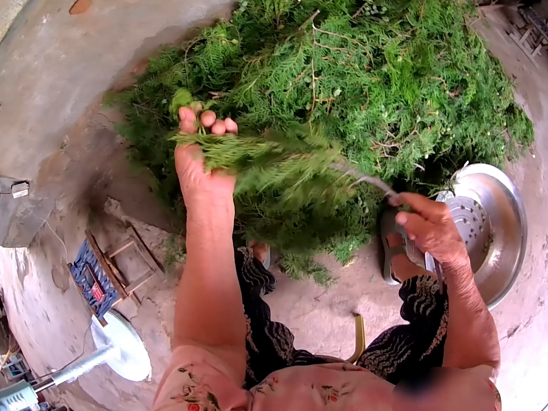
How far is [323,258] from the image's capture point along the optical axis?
0.72 meters

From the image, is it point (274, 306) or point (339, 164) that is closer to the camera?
point (339, 164)

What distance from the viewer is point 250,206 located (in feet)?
1.70

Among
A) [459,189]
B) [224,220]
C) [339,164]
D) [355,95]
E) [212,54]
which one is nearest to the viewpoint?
[224,220]

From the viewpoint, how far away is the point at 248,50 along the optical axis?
1.674 feet

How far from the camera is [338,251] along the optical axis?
0.70m

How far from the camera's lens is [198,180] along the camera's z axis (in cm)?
25.1

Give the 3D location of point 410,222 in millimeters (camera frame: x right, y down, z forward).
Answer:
(181, 24, 283)

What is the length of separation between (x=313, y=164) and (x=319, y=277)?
20.07 inches

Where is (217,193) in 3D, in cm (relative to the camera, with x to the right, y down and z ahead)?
(-6.2, -1.3, 26.0)

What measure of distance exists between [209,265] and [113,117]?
76.0 cm

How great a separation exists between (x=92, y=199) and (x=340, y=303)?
3.595 feet

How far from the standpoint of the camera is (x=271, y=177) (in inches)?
10.59

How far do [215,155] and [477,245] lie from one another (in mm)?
893

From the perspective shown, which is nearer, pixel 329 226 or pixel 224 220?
pixel 224 220

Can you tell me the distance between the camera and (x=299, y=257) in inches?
28.28

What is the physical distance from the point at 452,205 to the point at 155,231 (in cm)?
104.9

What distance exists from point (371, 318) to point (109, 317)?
1032 mm

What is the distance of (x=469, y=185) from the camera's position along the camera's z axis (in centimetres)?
59.9

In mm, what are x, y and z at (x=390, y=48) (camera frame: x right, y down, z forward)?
(242, -331, 383)

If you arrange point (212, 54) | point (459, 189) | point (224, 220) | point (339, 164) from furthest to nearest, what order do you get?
point (459, 189)
point (212, 54)
point (339, 164)
point (224, 220)

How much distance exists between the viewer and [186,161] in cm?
24.7
